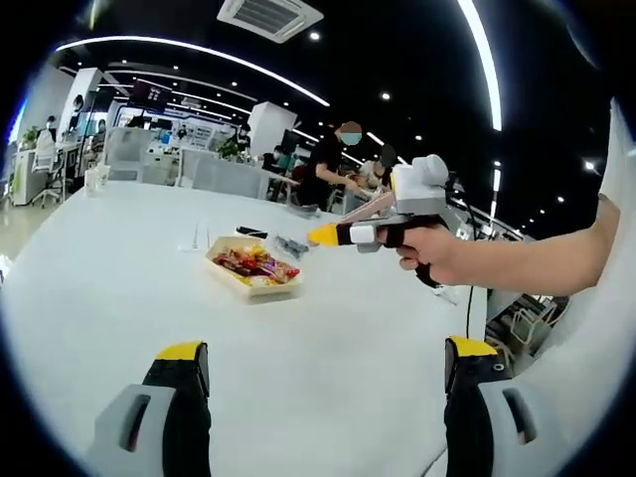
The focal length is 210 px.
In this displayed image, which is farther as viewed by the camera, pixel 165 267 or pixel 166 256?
pixel 166 256

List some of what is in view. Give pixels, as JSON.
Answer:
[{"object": "white table", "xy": [119, 288]}]

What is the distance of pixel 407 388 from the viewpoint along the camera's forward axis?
0.835 ft

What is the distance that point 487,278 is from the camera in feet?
0.62

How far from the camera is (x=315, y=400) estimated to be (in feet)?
0.66

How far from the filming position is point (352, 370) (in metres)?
0.27

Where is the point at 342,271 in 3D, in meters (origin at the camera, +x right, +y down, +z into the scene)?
(0.055, 0.077, 0.600)

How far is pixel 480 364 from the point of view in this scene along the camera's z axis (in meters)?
0.06

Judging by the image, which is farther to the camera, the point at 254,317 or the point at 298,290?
the point at 298,290

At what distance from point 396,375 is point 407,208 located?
25.8 cm

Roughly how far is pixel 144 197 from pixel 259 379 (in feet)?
2.42

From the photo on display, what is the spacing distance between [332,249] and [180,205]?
576mm

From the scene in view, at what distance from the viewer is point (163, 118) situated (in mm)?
4017

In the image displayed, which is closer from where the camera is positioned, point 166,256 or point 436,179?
point 436,179

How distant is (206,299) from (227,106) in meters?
6.76

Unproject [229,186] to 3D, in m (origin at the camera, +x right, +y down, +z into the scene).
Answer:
(-0.515, -0.321, 1.043)

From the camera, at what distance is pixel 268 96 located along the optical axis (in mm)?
4502

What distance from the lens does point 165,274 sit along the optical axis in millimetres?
292
